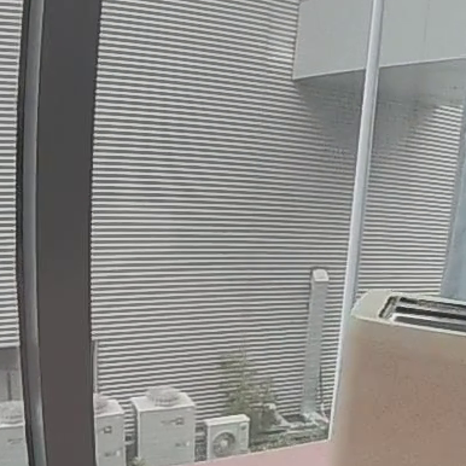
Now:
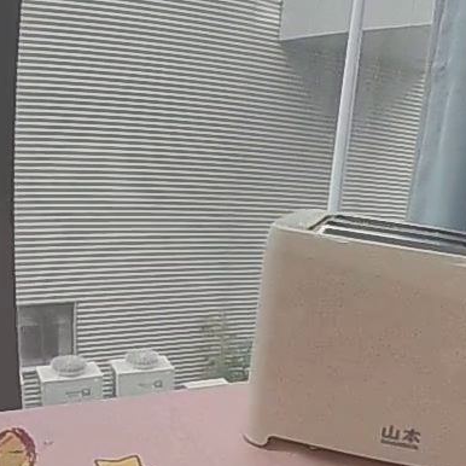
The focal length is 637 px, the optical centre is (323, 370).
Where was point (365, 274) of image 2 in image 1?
[433, 356]
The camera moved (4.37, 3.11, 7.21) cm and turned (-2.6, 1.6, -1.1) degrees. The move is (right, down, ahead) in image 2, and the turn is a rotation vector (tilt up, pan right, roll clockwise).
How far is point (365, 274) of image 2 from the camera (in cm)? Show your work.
In image 1: (433, 356)
Lens distortion: small
Corrected for the turn = (433, 356) rotated by (2.6, -1.6, 1.1) degrees = (415, 329)
Disparity in y = 329 − 274 = 55 px
Pixels from centre = 329 − 370 = -41 px
Depth = (focal length × move down − pixels from centre × move ahead) ÷ disparity = (637 × 3.11 − (-41) × 7.21) ÷ 55 = (1981.07 − (-295.61)) ÷ 55 = 2276.68 ÷ 55 = 41.4 cm
